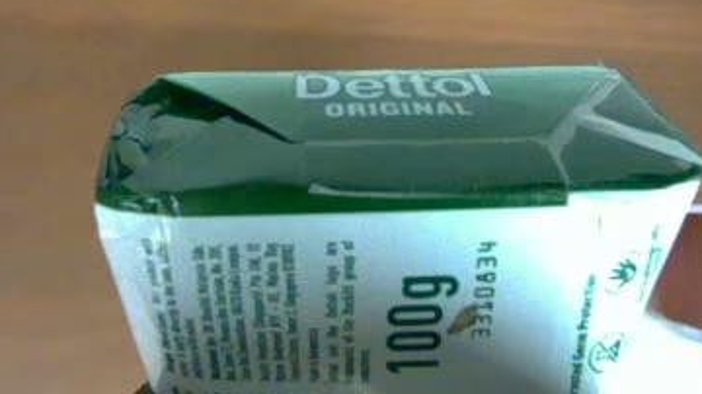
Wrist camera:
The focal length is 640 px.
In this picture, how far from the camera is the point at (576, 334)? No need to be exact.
0.06 meters.
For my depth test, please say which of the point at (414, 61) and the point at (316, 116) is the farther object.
The point at (414, 61).
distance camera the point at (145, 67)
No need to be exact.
0.36 meters.
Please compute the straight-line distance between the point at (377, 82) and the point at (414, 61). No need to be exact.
0.33 meters.
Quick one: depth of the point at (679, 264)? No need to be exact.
0.41 meters.
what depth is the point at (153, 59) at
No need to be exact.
0.36 meters.
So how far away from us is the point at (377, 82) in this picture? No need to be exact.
0.07 meters.
